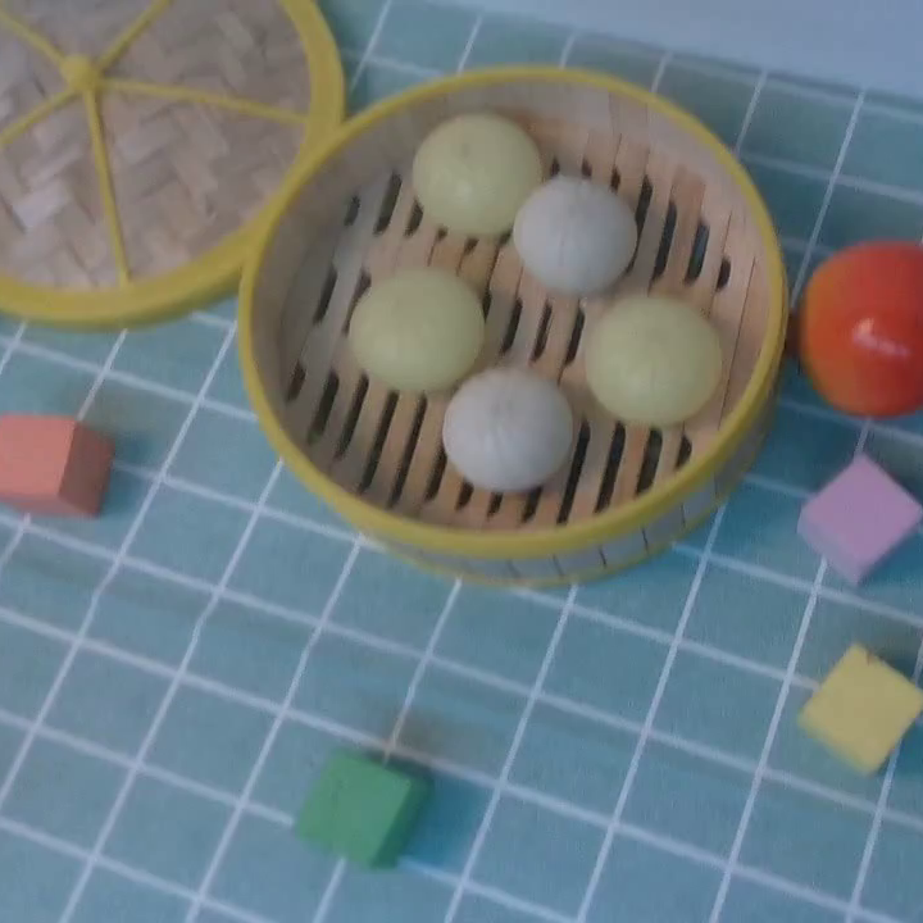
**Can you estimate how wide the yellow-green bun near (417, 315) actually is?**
Something like 0.054 metres.

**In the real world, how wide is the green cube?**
Close to 0.041 metres.

